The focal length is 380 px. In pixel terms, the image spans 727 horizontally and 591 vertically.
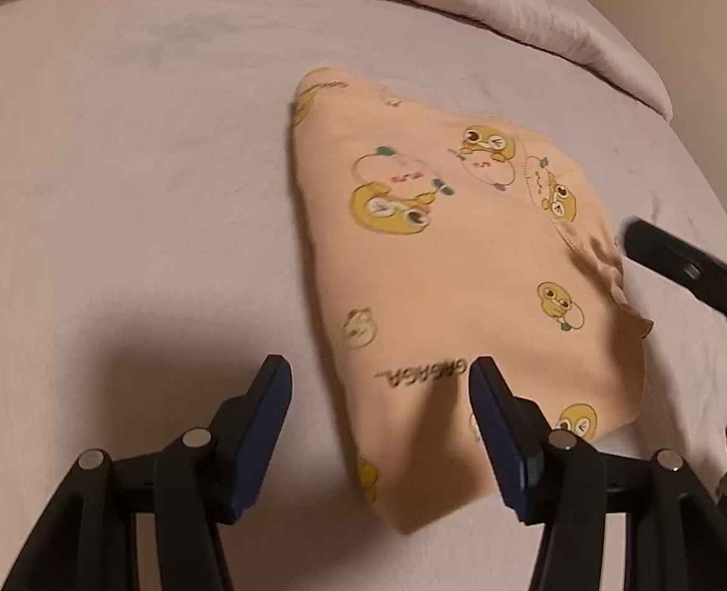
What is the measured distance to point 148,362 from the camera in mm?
133

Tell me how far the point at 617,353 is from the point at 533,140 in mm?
144

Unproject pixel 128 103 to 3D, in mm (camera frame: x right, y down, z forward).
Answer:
(-144, -111, 178)

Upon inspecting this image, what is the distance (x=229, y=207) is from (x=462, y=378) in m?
0.129

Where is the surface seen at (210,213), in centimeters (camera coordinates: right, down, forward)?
(-7.3, -3.8, 16.9)

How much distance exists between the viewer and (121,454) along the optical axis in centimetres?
11.5

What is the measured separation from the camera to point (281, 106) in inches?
8.40

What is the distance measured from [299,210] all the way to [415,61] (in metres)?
0.208

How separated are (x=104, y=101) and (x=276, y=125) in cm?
11.5

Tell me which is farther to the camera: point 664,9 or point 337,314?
point 664,9

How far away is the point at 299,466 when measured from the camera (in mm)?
137

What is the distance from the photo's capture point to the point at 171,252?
15.5 cm

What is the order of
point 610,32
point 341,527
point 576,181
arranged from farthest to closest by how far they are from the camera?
point 610,32, point 576,181, point 341,527

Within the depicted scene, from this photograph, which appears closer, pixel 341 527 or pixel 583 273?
pixel 341 527

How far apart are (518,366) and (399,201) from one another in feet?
0.277

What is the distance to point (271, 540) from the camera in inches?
4.74

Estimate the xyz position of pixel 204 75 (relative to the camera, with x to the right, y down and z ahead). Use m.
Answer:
(-0.107, -0.141, 0.206)

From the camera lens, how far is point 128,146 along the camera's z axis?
0.548 feet

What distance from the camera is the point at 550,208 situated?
201mm

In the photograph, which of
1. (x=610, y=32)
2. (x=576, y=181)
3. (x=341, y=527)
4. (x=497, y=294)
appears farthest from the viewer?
(x=610, y=32)

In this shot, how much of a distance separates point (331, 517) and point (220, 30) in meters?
0.322

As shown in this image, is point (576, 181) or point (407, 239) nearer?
point (407, 239)

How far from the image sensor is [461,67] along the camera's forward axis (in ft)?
1.031
